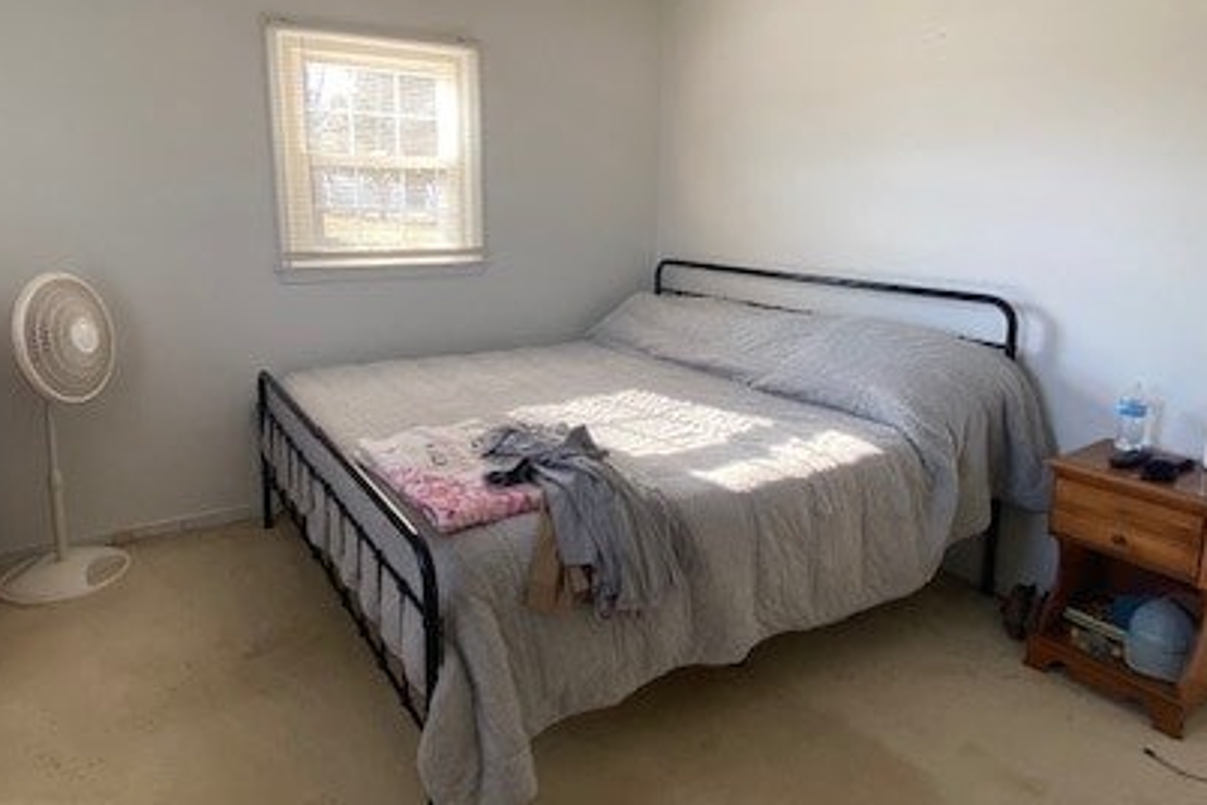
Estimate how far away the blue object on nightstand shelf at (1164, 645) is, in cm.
234.6
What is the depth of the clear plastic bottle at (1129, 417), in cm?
253.7
